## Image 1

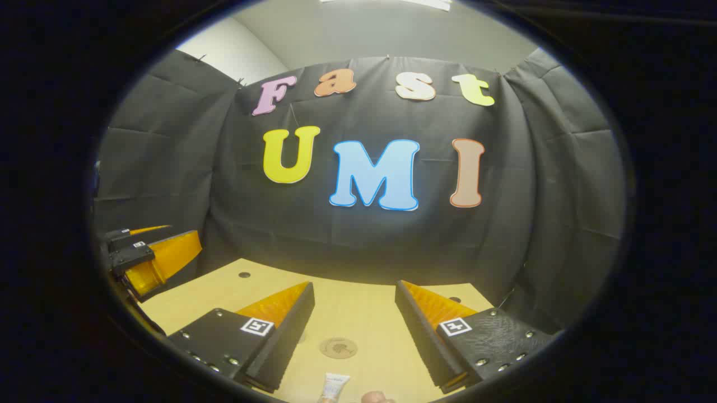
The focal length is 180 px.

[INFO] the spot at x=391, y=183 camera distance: 69.0 cm
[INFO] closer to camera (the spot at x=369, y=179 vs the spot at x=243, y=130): The spot at x=369, y=179
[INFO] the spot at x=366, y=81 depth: 71.0 cm
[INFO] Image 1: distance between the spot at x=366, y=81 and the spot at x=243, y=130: 78.3 cm
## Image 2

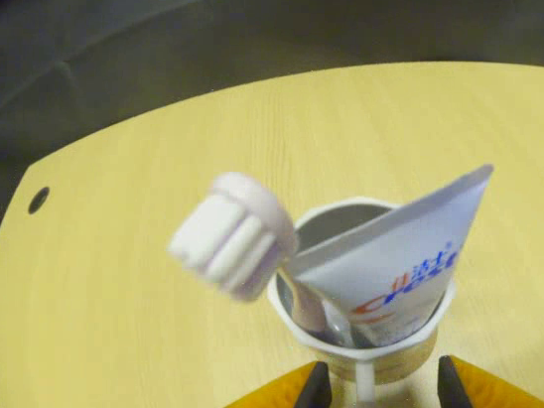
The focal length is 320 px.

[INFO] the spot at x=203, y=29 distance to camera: 41.6 cm
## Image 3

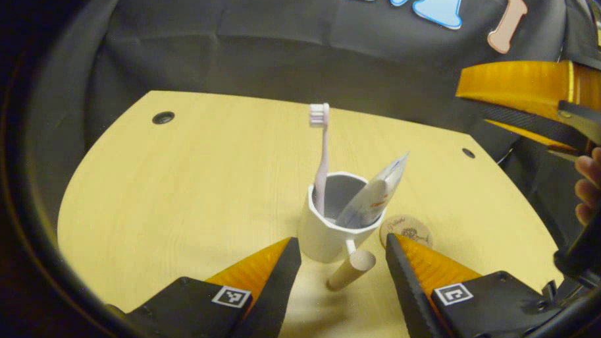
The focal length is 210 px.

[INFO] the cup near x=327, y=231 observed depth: 18.7 cm
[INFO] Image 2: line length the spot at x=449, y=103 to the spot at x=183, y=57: 41.4 cm
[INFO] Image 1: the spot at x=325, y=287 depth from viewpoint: 57.9 cm
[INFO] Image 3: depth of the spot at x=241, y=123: 47.2 cm
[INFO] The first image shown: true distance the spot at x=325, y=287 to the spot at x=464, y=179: 70.4 cm
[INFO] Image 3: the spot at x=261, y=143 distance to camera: 42.8 cm
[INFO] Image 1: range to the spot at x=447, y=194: 64.6 cm
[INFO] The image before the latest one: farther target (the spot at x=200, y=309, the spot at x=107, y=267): The spot at x=107, y=267
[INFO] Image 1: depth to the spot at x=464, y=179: 62.4 cm
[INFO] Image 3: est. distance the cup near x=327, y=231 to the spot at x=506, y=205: 56.4 cm
